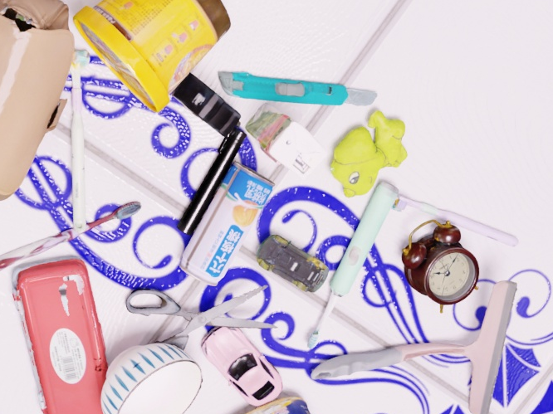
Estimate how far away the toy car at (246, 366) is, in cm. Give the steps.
Edge pixels: (210, 329), (274, 400)
Actual size across the line of sight ≈ 11.6 cm
Size in pixels = √((274 - 210)² + (400 - 329)²) = 96 px
Focal length ≈ 760 px
Depth = focal length · actual size / size in pixels = 760 · 11.6 / 96 = 91.8 cm
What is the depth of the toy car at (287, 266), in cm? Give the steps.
Edge pixels: (259, 244), (324, 283)
Actual size across the line of sight ≈ 8.9 cm
Size in pixels = √((324 - 259)² + (283 - 244)²) = 76 px
Depth = focal length · actual size / size in pixels = 760 · 8.9 / 76 = 89.0 cm
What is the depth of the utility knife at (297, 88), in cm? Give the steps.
Edge pixels: (219, 81), (374, 100)
Actual size across the line of sight ≈ 17.5 cm
Size in pixels = √((374 - 219)² + (100 - 81)²) = 156 px
Depth = focal length · actual size / size in pixels = 760 · 17.5 / 156 = 85.3 cm
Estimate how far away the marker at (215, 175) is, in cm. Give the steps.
Edge pixels: (240, 128), (182, 233)
Actual size across the line of sight ≈ 13.4 cm
Size in pixels = √((240 - 182)² + (233 - 128)²) = 120 px
Depth = focal length · actual size / size in pixels = 760 · 13.4 / 120 = 84.9 cm
